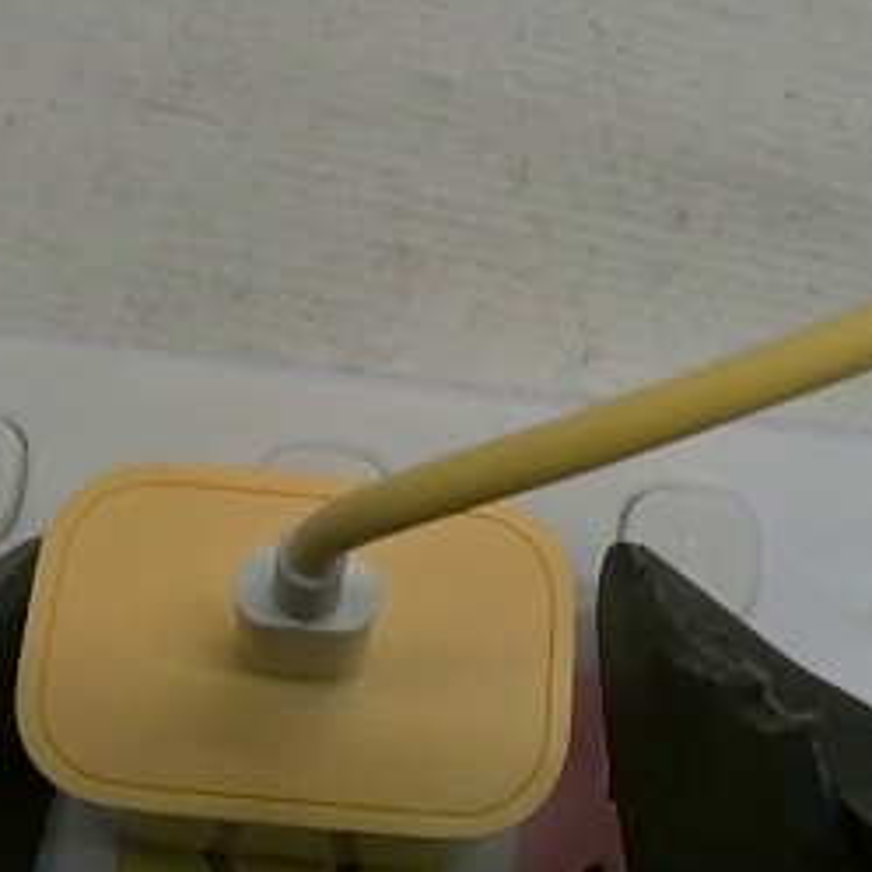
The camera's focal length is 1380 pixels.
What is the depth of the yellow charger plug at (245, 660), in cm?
10.7
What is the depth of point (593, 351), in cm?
19.5
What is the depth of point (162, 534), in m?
0.11
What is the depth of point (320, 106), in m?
0.20
